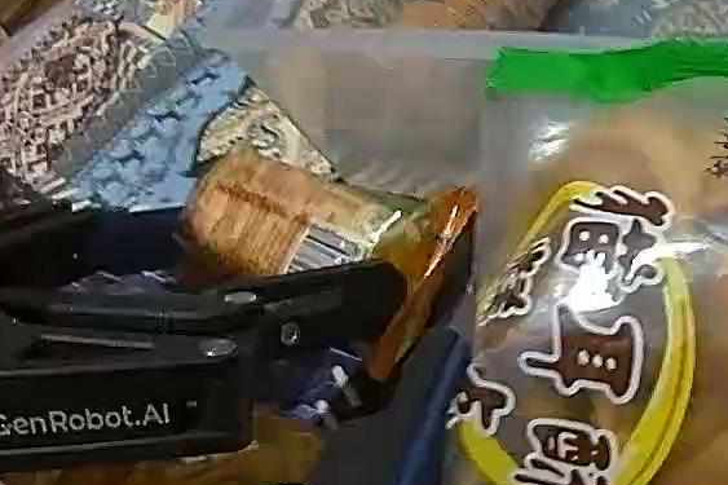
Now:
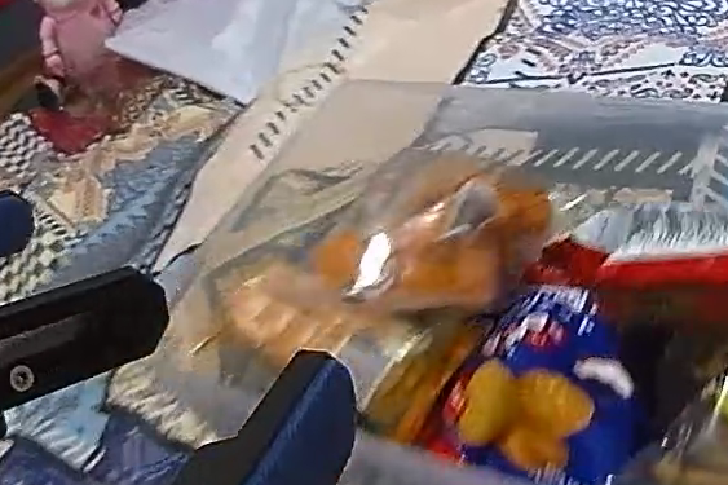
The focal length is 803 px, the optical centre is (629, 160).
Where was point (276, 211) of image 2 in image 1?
out of view
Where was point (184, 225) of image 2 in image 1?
out of view
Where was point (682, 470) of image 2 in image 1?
out of view
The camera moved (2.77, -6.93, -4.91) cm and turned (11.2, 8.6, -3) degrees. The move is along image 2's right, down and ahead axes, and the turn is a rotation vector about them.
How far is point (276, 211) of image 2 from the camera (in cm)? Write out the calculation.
Same point in image 1: out of view, so can't triangulate
Depth by eye ≈ 39.7 cm
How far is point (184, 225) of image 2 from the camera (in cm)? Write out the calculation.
Same point in image 1: out of view, so can't triangulate
Depth by eye ≈ 42.0 cm
